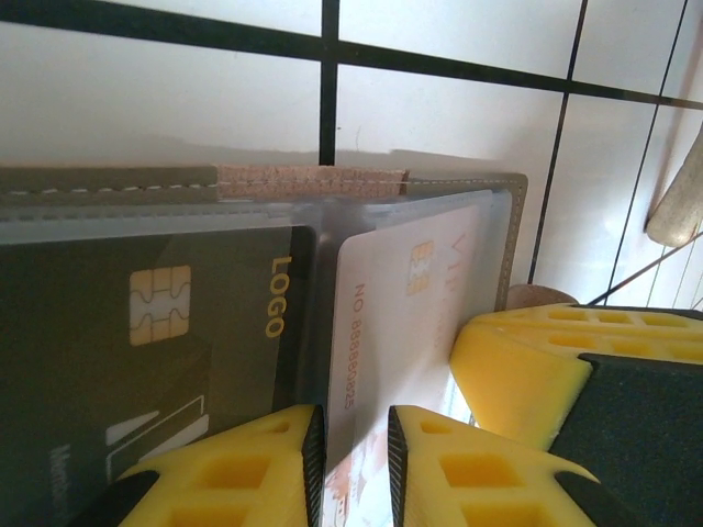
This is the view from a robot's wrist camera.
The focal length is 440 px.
Q1. Give me the range from the camera to the white VIP card near <385, 328>. Report lengths in cm. Number only.
A1. 9.5

Q2. Which of the surface at <104, 155> and the surface at <691, 172> is the camera farther from?
A2. surface at <691, 172>

Q3. Estimate the real-world distance between the white VIP card near <385, 328> and the surface at <691, 172>. Report lengths in cm. Number only.
A3. 22.7

Q4. What distance separates the surface at <607, 204> from the camera? Report lengths in cm. Number only.
A4. 19.9

Q5. Along the optical axis, what's the offset from the surface at <501, 450> to the surface at <459, 259>? Report lengths in cm. Number only.
A5. 4.5

Q6. What's the distance from my viewpoint to the surface at <208, 354>? Report lengths in cm. Number only.
A6. 7.0

Q7. How far off is the surface at <208, 354> from the surface at <104, 155>? Report lengths in cm. Number only.
A7. 3.3

Q8. Estimate how far the surface at <459, 259> lies from the surface at <607, 204> in the physical scene. Report lengths in cm. Number only.
A8. 12.7

